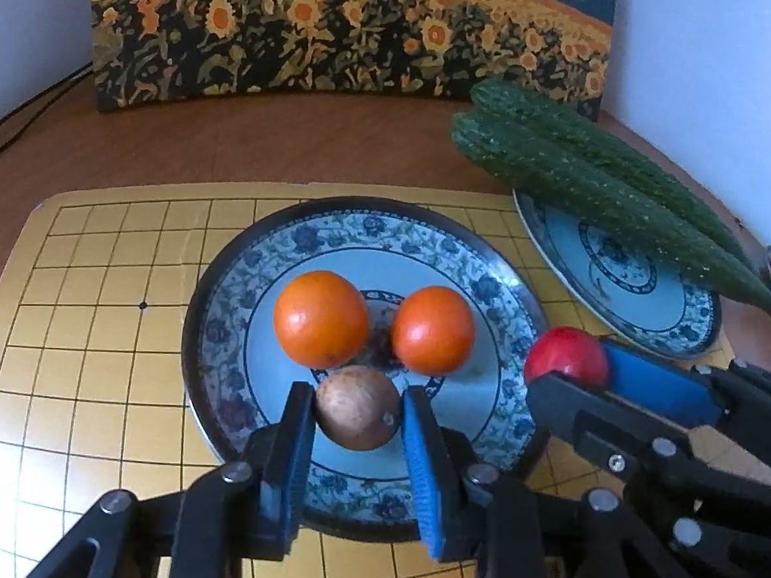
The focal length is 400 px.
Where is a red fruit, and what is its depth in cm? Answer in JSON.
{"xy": [569, 352], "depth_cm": 11.3}
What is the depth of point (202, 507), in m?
0.066
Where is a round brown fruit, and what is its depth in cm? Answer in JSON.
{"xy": [357, 402], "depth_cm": 10.7}
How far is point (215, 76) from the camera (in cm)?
26.0
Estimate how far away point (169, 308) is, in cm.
15.8
